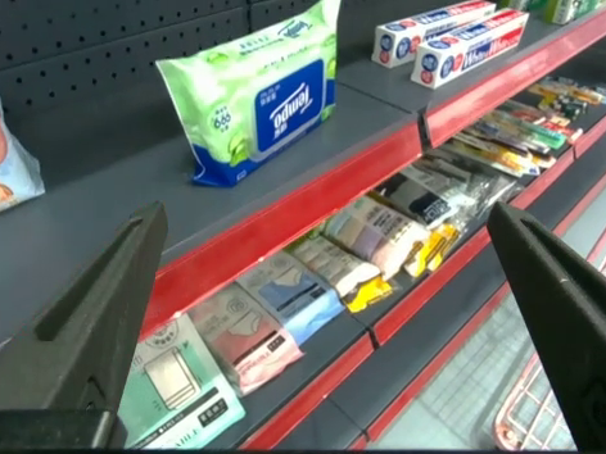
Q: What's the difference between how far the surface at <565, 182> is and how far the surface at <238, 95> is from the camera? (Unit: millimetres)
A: 1321 mm.
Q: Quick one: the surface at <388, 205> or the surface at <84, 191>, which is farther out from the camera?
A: The surface at <388, 205>.
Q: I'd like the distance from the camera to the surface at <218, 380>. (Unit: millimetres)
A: 628 mm.
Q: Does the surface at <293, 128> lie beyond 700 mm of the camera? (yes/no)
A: No.
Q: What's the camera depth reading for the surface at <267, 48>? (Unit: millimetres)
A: 351 mm.
